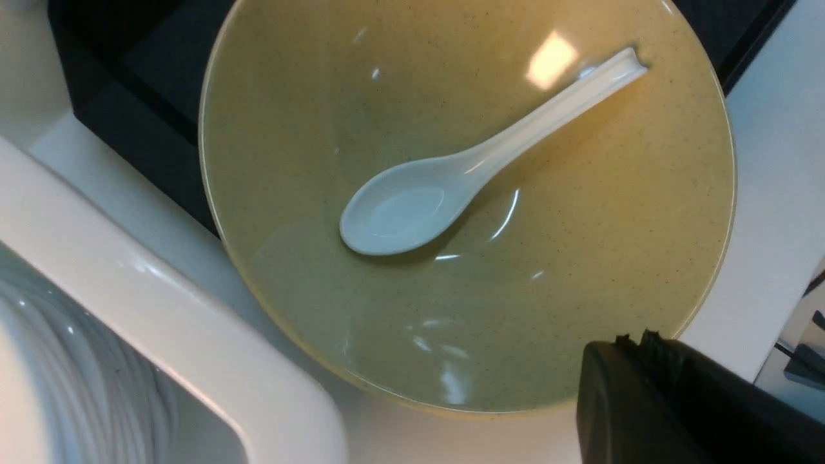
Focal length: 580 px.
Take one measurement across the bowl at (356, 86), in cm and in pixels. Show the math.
Real size ≈ 20.8 cm
Opposite edges: (211, 207), (733, 207)
Size in pixels = 733 - 211 = 522 px
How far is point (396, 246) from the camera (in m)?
0.288
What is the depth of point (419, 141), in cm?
31.4
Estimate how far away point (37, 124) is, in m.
0.293
